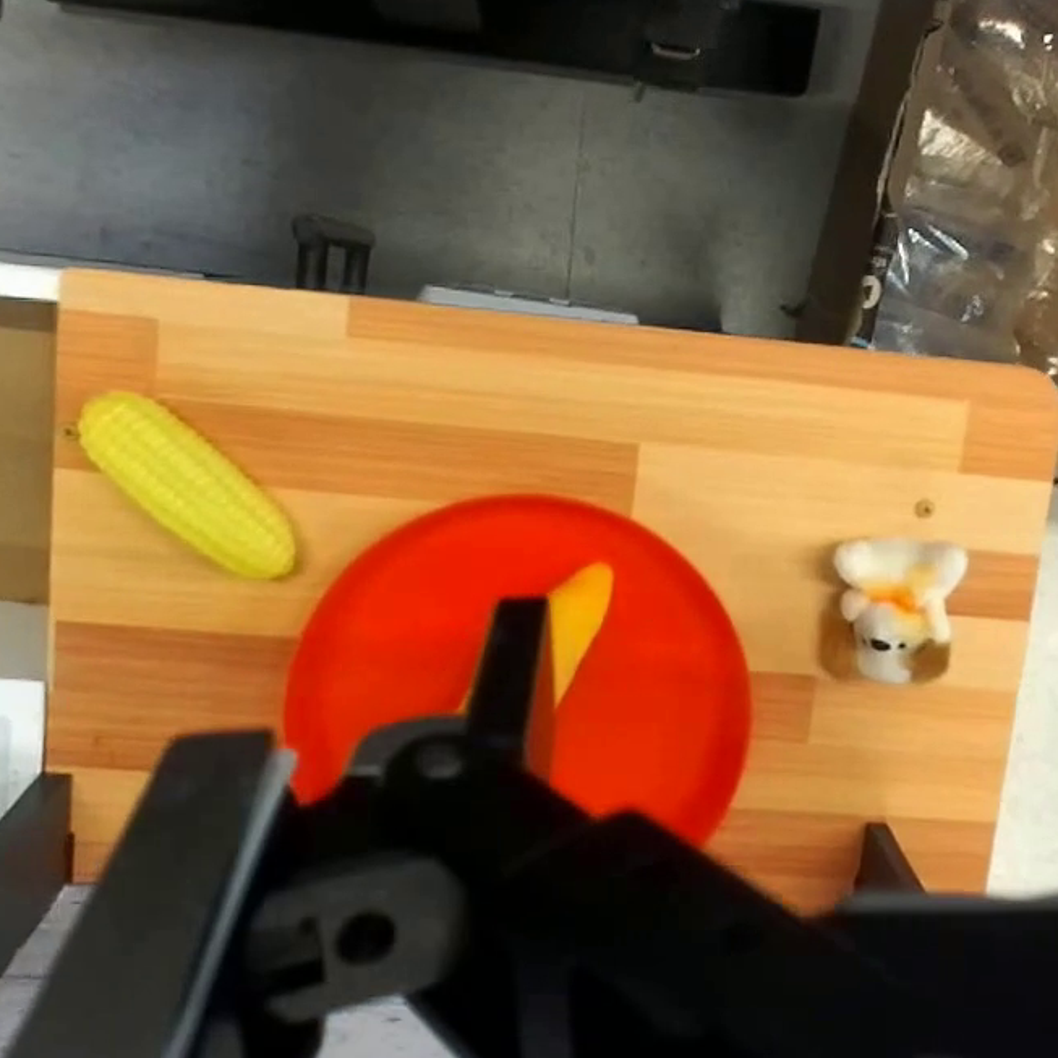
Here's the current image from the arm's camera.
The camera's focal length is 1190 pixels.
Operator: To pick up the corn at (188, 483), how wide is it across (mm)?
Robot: roughly 34 mm
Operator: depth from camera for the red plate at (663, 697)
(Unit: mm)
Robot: Roughly 479 mm from the viewpoint.
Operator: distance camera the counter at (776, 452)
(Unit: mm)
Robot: Looks like 475 mm.
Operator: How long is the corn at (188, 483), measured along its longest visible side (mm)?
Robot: About 92 mm.
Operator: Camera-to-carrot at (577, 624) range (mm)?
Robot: It's roughly 450 mm from the lens.
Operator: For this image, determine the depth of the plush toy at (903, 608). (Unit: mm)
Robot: I'd estimate 448 mm.
